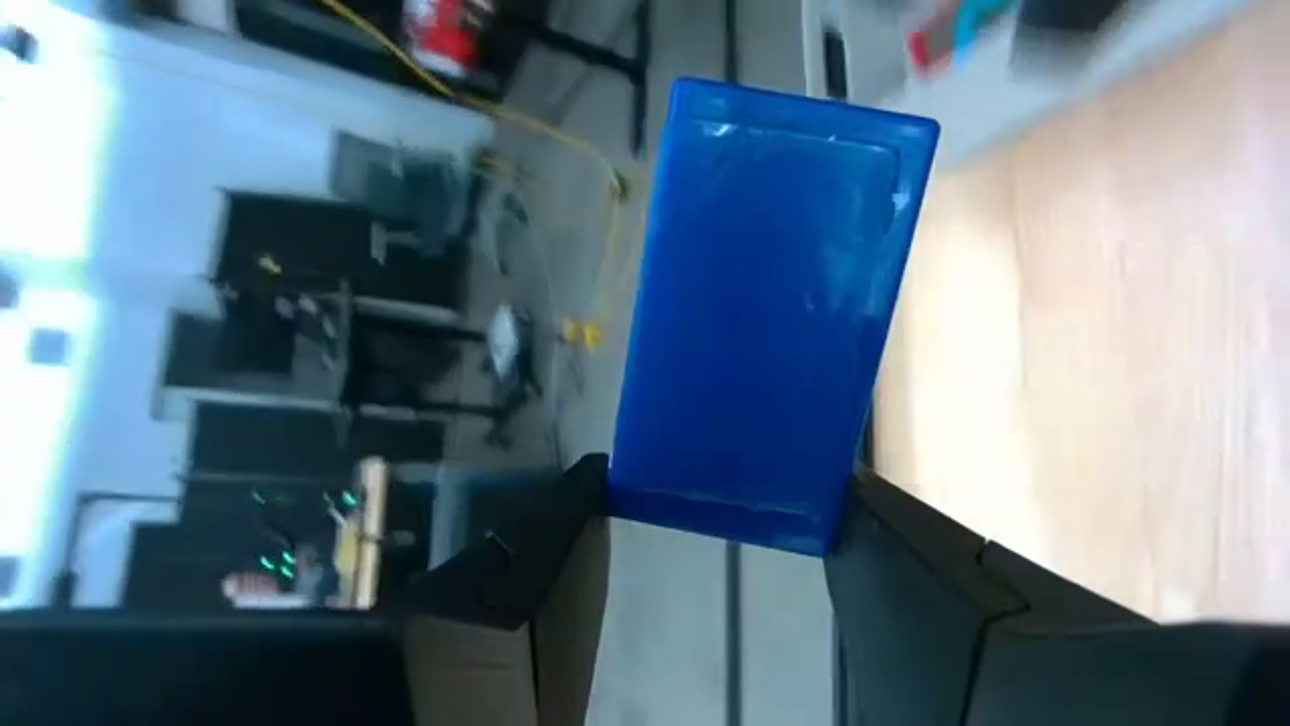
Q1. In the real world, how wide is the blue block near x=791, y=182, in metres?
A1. 0.03 m

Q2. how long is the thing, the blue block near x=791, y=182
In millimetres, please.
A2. 58 mm

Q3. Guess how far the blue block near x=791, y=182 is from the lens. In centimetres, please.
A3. 8 cm

